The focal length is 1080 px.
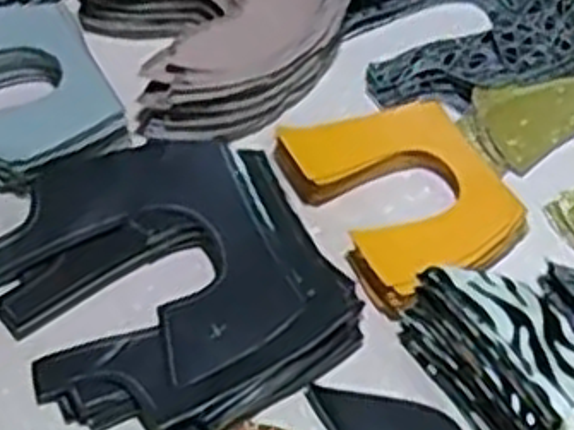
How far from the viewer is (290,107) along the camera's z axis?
0.79 m

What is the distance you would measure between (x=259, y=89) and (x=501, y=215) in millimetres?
190

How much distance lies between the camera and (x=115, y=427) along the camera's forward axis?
612 mm

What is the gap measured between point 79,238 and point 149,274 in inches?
1.92

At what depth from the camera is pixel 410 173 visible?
2.499 feet

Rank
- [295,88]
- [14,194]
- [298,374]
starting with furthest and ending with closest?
1. [295,88]
2. [14,194]
3. [298,374]

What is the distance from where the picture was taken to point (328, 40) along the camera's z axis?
2.573ft

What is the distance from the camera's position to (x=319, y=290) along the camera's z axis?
64.3cm

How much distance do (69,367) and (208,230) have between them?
0.12m

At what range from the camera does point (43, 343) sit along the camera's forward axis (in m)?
0.65

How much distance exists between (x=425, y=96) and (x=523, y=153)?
0.08 metres

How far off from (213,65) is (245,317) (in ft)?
0.64

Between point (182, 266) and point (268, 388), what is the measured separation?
113 millimetres

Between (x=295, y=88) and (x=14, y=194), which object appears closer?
(x=14, y=194)

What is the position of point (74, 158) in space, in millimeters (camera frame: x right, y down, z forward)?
(-138, -36, 709)

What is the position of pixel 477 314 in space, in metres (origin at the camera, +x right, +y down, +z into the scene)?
(0.106, 0.055, 0.594)

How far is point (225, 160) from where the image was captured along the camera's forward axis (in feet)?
2.28

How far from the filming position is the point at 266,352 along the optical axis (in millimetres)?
622

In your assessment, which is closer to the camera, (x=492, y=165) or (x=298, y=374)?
(x=298, y=374)

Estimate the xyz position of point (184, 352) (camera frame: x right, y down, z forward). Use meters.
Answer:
(-0.059, 0.079, 0.622)

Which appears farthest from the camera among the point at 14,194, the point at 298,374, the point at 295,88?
the point at 295,88

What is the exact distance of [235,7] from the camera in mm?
787
